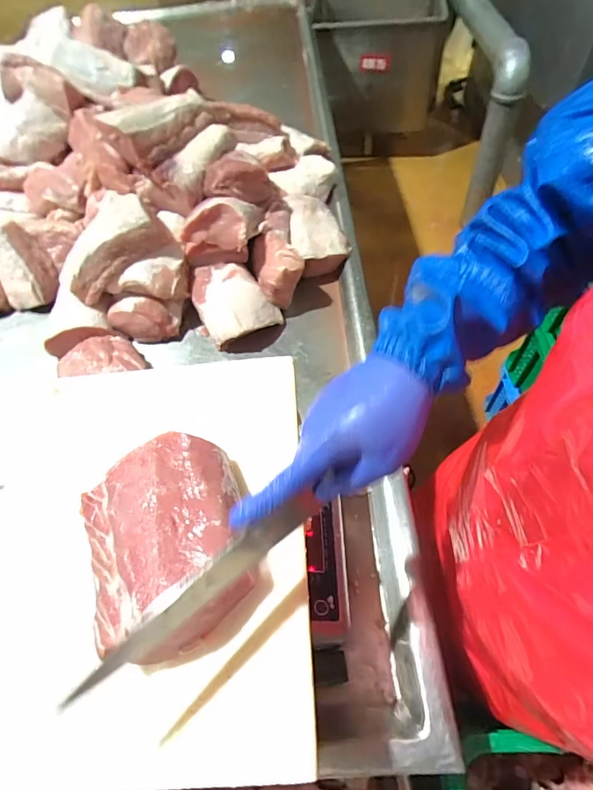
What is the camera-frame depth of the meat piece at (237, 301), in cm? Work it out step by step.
Edges: (195, 268), (227, 345)
Physical size across the view ≈ 13.9 cm
Size in pixels = √((227 − 195)² + (345 − 268)²) = 83 px
Focal length ≈ 420 px
Depth = focal length × physical size / size in pixels = 420 × 13.9 / 83 = 70.3 cm
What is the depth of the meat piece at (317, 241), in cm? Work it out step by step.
Edges: (298, 194), (328, 275)
Physical size across the view ≈ 16.1 cm
Size in pixels = √((328 − 298)² + (275 − 194)²) = 86 px
Depth = focal length × physical size / size in pixels = 420 × 16.1 / 86 = 78.6 cm
